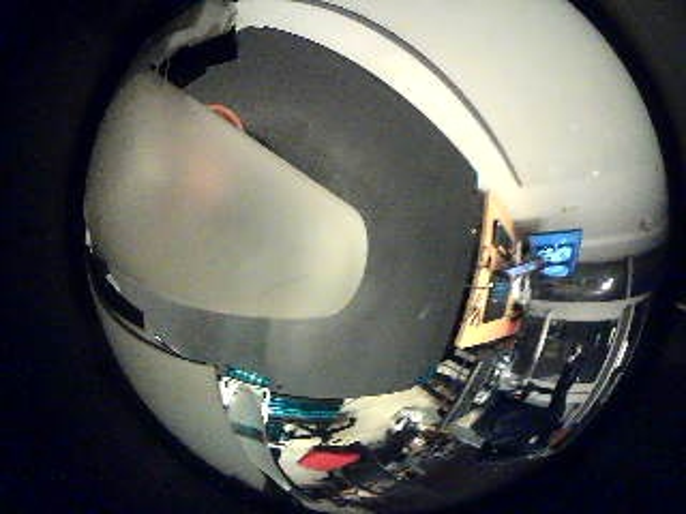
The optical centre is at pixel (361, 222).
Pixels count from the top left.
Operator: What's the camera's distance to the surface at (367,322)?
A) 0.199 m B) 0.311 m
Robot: B
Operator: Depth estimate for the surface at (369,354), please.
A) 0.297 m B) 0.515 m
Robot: A
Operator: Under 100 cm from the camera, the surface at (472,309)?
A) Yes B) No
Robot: A
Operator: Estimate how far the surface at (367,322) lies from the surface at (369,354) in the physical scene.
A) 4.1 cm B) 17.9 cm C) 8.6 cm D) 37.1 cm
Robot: C
